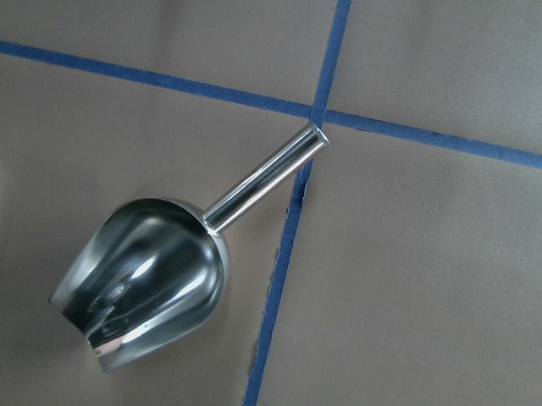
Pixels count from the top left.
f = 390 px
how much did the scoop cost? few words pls Can't tell from the photo.
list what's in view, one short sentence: A shiny metal scoop lying on a grey surface marked with crossing blue lines.
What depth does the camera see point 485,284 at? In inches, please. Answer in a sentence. The depth is 11.3 inches.
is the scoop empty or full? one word Empty
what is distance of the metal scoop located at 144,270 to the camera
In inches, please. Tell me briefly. About 10.9 inches.
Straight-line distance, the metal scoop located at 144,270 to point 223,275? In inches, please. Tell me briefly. approx 2.2 inches
